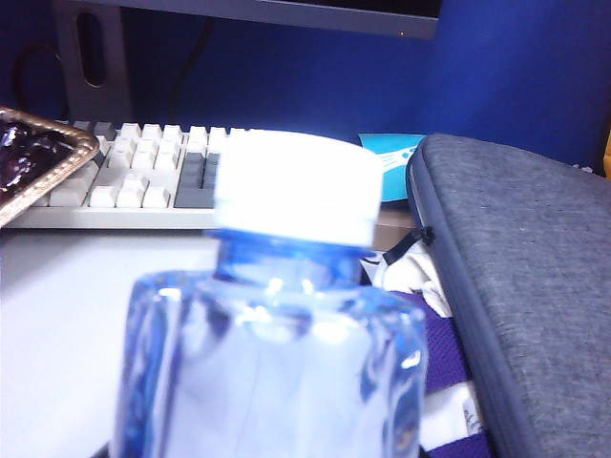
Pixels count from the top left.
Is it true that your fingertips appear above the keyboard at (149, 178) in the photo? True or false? False.
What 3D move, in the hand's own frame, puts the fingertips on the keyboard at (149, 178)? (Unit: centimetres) Go 13.9 centimetres to the left, 8.2 centimetres down and 28.4 centimetres forward.
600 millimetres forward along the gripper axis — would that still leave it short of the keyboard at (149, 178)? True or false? false
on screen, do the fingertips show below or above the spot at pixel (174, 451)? The fingertips appear above the spot at pixel (174, 451) in the image.
